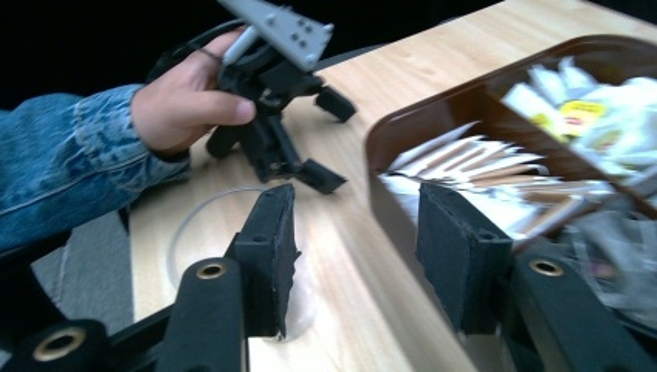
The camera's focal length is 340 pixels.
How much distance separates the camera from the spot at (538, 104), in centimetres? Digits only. 26.1
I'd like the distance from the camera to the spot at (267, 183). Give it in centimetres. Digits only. 31.5
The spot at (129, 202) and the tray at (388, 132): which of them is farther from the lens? spot at (129, 202)
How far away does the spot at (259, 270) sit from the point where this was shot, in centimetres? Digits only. 7.2
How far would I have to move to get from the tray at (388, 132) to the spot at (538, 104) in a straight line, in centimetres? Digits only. 12.2
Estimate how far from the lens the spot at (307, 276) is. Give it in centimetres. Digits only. 25.0
